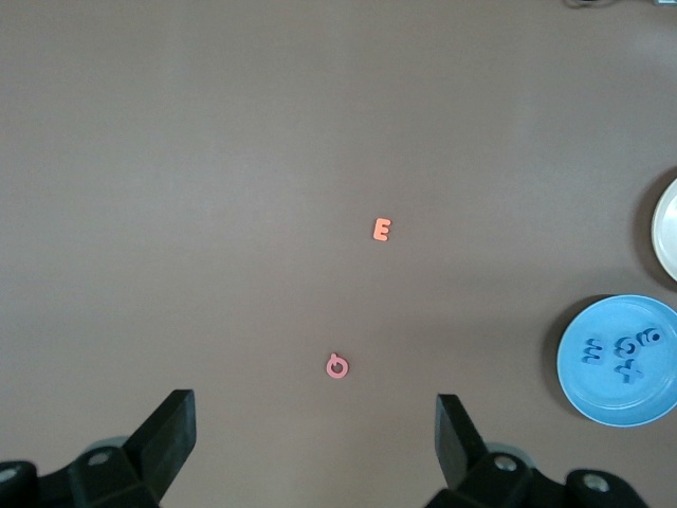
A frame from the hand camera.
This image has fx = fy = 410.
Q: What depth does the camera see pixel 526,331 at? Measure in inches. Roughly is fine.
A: approx. 24in
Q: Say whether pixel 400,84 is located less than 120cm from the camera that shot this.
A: yes
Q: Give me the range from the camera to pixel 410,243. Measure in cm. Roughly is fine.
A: approx. 62cm
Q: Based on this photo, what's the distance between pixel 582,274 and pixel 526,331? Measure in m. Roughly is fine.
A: approx. 0.12m
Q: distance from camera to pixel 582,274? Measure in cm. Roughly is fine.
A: approx. 61cm
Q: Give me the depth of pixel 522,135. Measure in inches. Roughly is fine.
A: approx. 24in
